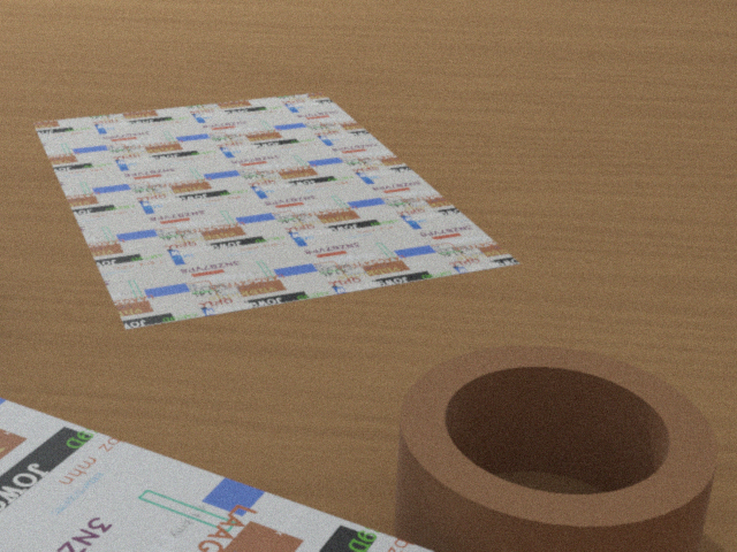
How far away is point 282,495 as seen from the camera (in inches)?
17.26

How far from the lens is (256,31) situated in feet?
3.282

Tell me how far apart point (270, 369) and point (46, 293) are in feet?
0.434

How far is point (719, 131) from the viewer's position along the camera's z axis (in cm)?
80.9

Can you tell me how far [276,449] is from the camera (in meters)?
0.464

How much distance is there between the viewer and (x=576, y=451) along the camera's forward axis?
1.470ft

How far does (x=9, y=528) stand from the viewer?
1.219 feet

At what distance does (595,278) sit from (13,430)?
1.029 ft

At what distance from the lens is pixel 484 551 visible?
368 mm

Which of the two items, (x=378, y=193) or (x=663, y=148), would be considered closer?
(x=378, y=193)

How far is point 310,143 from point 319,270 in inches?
7.25

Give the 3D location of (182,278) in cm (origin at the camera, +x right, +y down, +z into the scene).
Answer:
(-9.5, 0.1, 59.0)

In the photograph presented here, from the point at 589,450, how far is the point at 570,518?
91 millimetres

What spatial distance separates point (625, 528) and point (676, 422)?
6.2 cm

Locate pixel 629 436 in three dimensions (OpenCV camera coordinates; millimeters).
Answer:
(95, 59, 429)

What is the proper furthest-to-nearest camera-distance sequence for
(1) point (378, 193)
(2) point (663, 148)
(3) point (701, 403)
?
(2) point (663, 148) > (1) point (378, 193) > (3) point (701, 403)

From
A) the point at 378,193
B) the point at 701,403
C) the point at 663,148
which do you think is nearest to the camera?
the point at 701,403

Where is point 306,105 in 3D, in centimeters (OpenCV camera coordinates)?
(-4.4, -12.2, 83.3)

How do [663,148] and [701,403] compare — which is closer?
[701,403]

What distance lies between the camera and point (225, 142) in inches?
30.06

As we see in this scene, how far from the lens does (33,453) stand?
0.407m

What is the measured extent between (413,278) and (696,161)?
257mm
